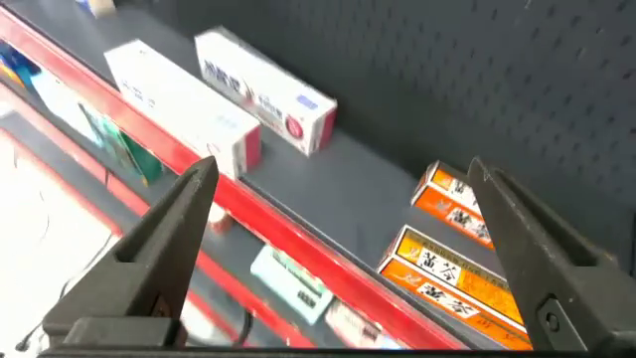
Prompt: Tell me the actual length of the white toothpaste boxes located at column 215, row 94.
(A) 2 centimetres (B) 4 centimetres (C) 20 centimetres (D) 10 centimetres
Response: (C) 20 centimetres

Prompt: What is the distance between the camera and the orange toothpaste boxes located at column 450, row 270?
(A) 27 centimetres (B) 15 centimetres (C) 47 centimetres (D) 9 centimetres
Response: (A) 27 centimetres

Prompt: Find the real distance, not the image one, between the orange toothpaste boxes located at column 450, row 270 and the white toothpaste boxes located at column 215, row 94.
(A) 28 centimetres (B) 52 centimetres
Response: (A) 28 centimetres

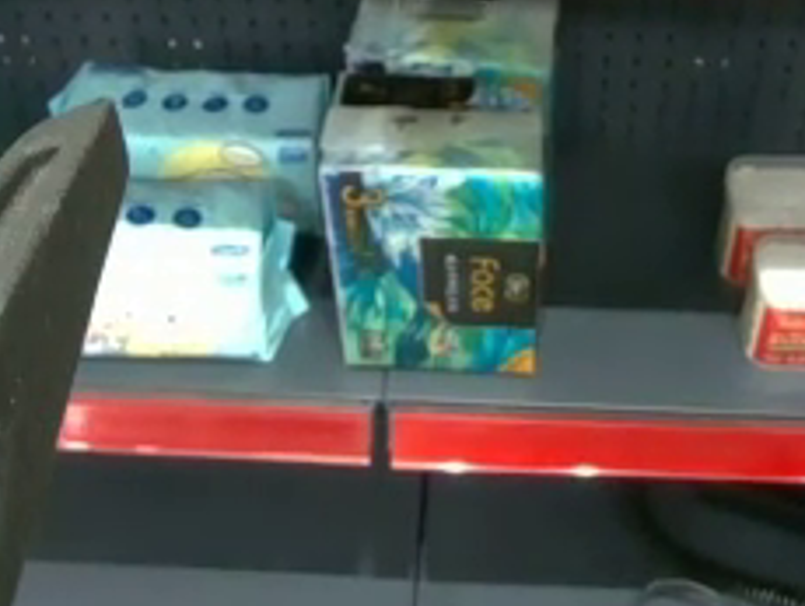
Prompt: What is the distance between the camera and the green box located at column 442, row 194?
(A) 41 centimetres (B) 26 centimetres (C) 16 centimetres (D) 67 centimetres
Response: (D) 67 centimetres

